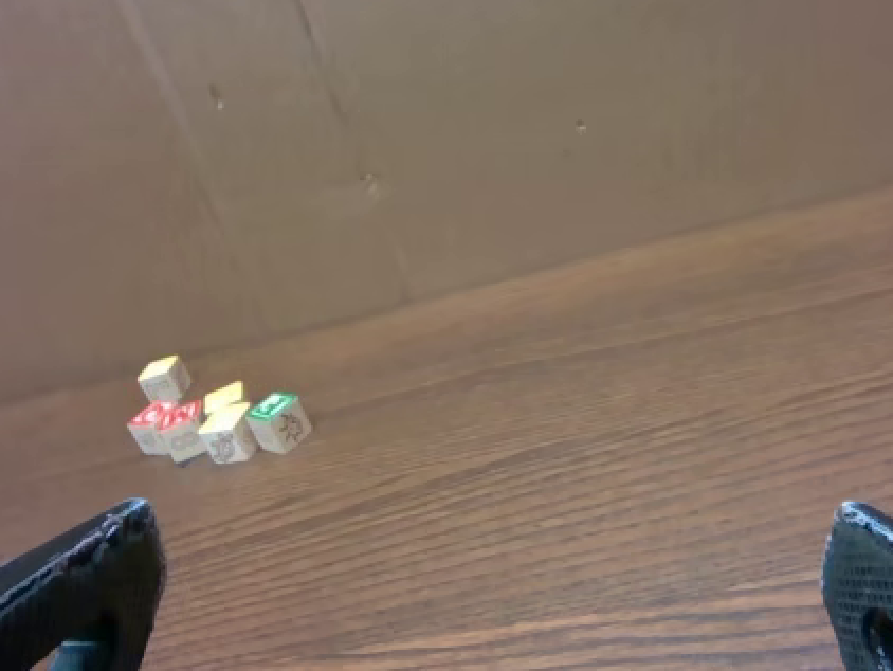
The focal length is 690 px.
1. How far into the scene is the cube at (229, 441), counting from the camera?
around 49 cm
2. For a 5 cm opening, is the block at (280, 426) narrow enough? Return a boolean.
true
